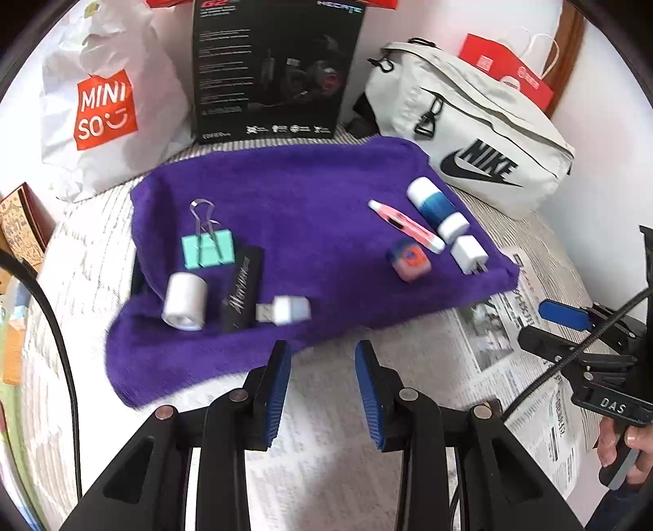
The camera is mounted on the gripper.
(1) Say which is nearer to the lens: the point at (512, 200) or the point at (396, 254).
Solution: point at (396, 254)
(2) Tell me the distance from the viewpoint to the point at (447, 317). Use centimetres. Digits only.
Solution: 20.9
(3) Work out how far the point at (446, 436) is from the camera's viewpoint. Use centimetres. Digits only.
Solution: 6.3
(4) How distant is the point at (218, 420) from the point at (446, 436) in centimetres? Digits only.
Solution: 7.2
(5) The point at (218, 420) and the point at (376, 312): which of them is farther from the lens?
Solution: point at (376, 312)
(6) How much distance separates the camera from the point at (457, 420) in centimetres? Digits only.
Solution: 6.5
